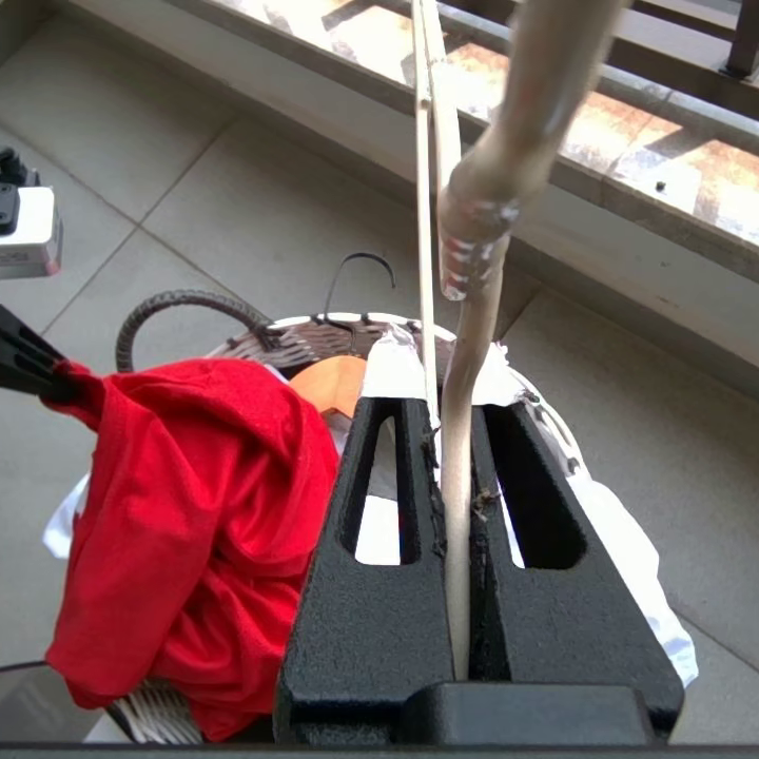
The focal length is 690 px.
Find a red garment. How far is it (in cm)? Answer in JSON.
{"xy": [194, 506], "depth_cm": 39.3}
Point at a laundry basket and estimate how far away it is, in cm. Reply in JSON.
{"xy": [289, 339], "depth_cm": 54.2}
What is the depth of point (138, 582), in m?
0.390
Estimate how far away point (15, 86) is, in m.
1.295
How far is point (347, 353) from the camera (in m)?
0.527
